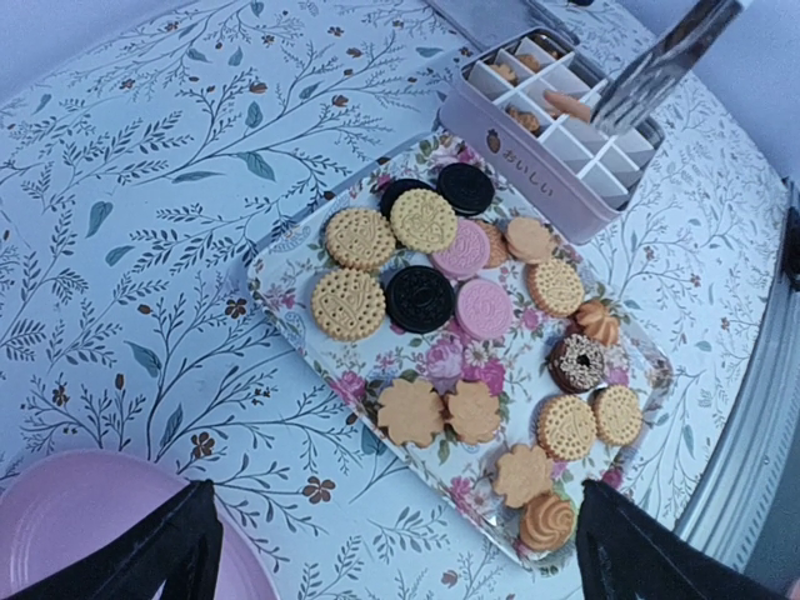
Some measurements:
Starting a slow upward pan at the bottom of the picture, which would a viewer see before the other: the brown cookie near (526, 468) or the tan round cookie near (348, 303)?
A: the tan round cookie
B: the brown cookie

B

After the brown cookie near (526, 468) and the tan round cookie near (348, 303) trade places, the brown cookie near (526, 468) ends up on which side of where it started in the image, right or left?
A: right
B: left

B

If the brown cookie near (526, 468) and the tan round cookie near (348, 303) were swept rightward together in the camera's view, which of the tan round cookie near (348, 303) or the brown cookie near (526, 468) would be at the back, liable to be bumped from behind?
A: the brown cookie
B: the tan round cookie

B

